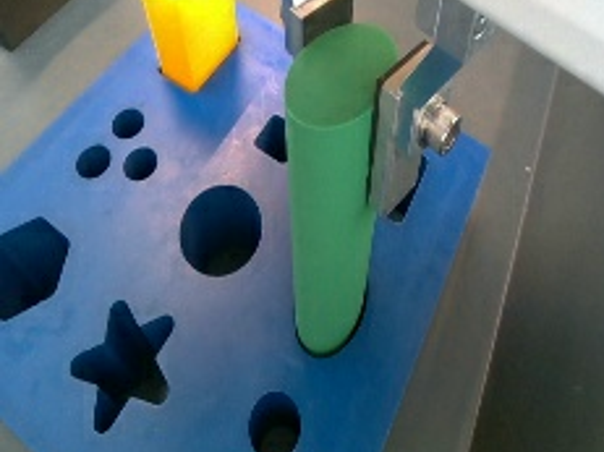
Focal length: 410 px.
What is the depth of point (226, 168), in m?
0.235
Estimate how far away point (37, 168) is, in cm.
22.7
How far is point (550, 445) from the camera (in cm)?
19.8
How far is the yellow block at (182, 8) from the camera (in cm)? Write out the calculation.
Physical span ~ 5.2 cm
Endpoints: (145, 15), (233, 1)
Span in the image = sqrt((233 - 145)**2 + (15 - 1)**2) = 89 px
Distance = focal length * physical span / span in the image = 410 * 5.2 / 89 = 24.0 cm
